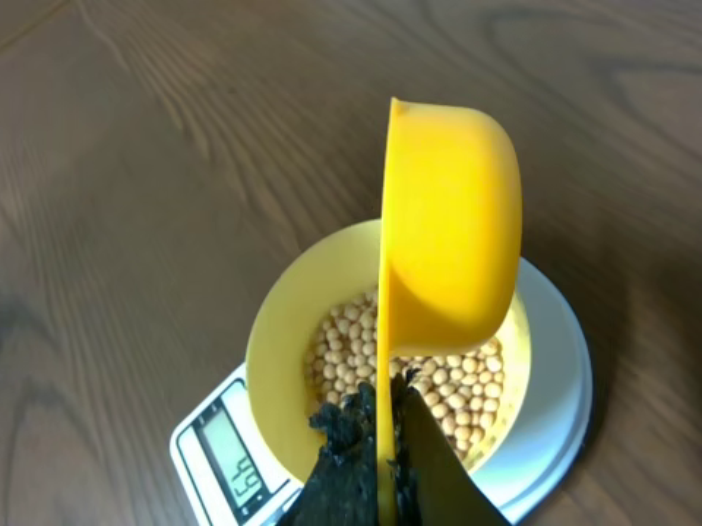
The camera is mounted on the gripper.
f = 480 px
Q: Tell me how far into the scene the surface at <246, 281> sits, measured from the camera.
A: 34.0 centimeters
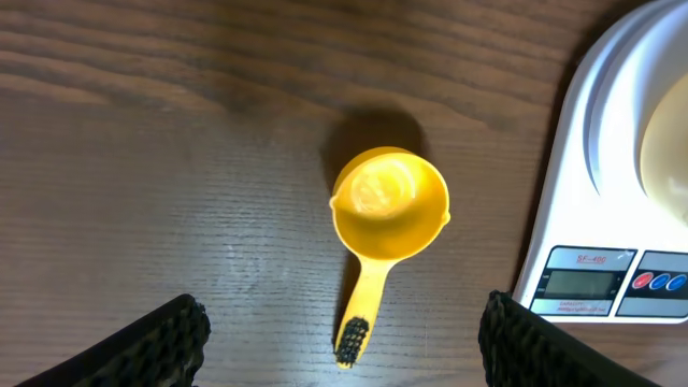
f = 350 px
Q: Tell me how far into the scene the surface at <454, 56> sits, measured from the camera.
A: 20.9 centimeters
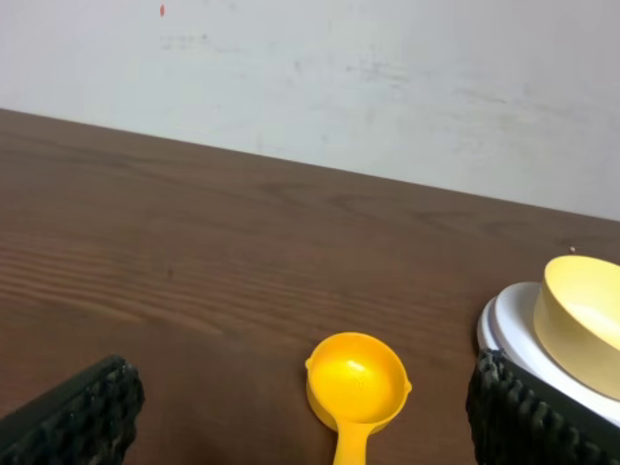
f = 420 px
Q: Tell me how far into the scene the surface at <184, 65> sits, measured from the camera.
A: 54.5 centimeters
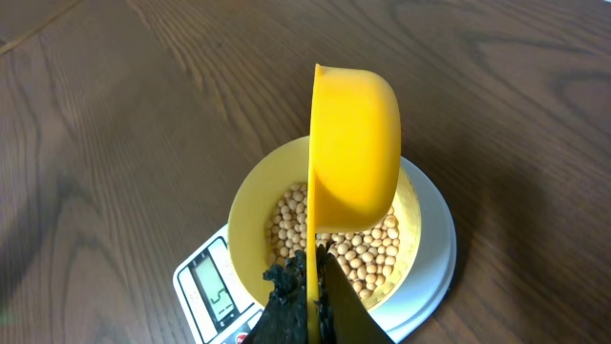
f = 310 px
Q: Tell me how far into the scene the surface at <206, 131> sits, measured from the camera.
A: 36.9 centimeters
